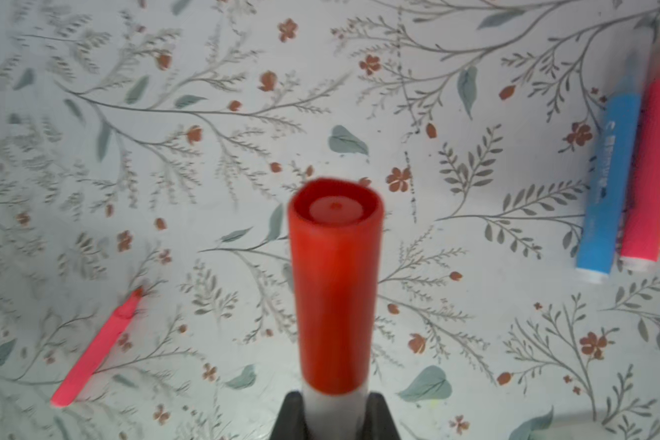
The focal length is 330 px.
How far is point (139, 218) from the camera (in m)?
0.283
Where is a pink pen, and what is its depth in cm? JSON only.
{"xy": [96, 353], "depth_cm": 27.1}
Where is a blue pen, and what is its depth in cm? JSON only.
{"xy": [619, 125], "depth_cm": 18.2}
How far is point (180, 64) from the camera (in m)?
0.285
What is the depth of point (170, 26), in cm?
29.2
